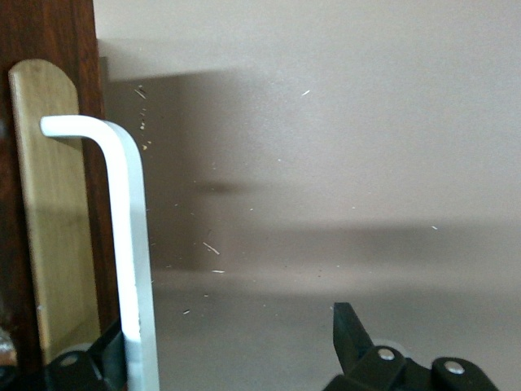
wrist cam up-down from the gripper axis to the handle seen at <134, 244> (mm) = up by 49
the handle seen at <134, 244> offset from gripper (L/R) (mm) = left by 37
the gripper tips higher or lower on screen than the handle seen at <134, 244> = lower
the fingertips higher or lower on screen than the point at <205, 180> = lower
